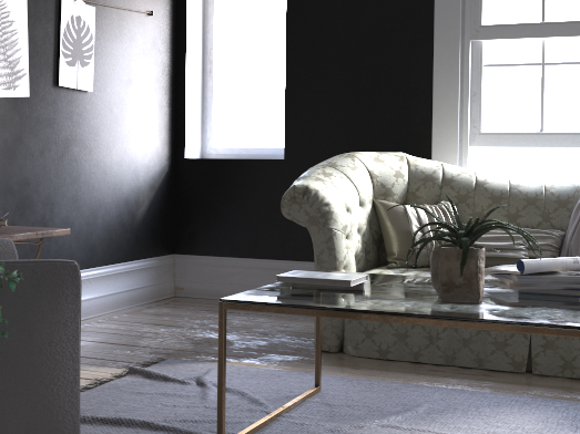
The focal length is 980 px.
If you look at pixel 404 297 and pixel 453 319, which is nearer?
pixel 453 319

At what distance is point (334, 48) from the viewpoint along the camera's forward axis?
282 inches

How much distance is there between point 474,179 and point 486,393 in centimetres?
194

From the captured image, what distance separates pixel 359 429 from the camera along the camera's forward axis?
155 inches

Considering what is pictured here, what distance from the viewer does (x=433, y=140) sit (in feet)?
22.3

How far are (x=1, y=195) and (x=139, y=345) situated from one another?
1.19 metres

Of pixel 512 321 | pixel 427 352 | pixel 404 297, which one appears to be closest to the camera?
pixel 512 321

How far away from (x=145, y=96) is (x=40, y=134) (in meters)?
1.37

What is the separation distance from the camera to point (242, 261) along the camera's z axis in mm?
7483

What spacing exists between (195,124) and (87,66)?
1521mm

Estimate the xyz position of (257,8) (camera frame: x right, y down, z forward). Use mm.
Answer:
(-255, -1651, 7719)

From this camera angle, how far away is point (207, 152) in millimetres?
7885

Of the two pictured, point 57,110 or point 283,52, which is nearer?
point 57,110

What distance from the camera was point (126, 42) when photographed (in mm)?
6907

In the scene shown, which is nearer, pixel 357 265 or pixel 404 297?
pixel 404 297

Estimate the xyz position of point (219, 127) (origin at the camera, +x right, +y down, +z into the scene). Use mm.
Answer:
(-573, -720, 7885)

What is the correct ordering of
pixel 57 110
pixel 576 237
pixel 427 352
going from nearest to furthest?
pixel 427 352 < pixel 576 237 < pixel 57 110

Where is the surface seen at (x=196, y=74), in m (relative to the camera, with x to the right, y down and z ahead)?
(-0.74, -1.14, 7.77)

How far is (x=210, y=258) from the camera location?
24.9ft

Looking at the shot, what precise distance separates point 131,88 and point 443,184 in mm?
2344

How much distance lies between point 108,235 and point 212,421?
3026mm

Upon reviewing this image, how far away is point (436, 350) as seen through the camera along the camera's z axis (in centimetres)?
527

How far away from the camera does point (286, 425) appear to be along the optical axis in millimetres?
3964
